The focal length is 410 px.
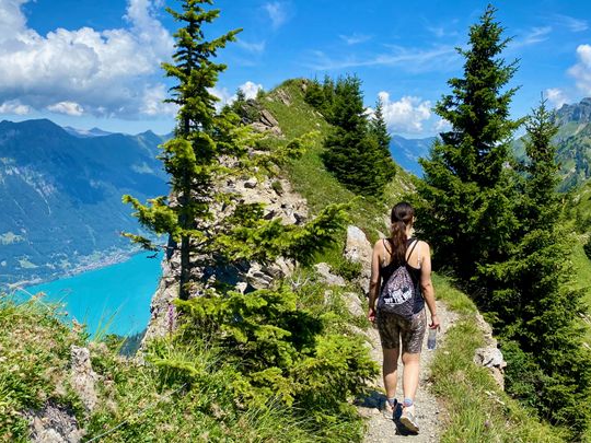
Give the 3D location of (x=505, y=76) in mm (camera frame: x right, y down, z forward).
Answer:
(9539, -6624, 17880)

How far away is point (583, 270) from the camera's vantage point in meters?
63.3

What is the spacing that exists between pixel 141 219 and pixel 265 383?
3.43m

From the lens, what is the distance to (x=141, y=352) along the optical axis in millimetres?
6383

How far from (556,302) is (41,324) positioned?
17.5m

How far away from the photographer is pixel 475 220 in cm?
1669

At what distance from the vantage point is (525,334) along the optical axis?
16.0m

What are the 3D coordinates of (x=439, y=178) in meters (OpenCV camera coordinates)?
(6.63, -1.96, 18.28)

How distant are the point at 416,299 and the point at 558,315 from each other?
1296cm

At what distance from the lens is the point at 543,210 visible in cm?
1697

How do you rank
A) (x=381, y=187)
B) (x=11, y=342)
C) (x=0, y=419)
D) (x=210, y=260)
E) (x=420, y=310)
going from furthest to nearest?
(x=381, y=187) → (x=210, y=260) → (x=420, y=310) → (x=11, y=342) → (x=0, y=419)

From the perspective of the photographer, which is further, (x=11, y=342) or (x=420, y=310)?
(x=420, y=310)

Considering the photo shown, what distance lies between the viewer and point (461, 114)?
1838cm

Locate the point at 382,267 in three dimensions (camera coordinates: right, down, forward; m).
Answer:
(1.40, 0.73, 6.41)

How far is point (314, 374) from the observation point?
655 centimetres

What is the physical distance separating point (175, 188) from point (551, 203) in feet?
53.5

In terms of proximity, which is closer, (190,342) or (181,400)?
(181,400)

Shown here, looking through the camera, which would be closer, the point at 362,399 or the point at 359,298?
the point at 362,399

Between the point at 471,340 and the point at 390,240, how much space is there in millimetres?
8822

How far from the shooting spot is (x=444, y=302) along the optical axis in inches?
623

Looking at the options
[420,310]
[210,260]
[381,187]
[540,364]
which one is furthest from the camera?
[381,187]

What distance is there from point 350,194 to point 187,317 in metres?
25.1

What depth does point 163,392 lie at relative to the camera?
5.55 meters
